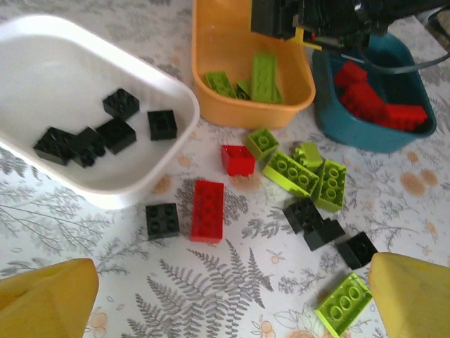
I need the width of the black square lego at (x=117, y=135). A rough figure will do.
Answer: 3 centimetres
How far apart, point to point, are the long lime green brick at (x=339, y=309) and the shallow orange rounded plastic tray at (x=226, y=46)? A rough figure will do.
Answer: 41 centimetres
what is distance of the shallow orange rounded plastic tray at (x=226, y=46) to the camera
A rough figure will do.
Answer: 46 centimetres
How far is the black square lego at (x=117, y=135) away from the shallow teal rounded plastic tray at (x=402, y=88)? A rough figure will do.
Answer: 45 centimetres
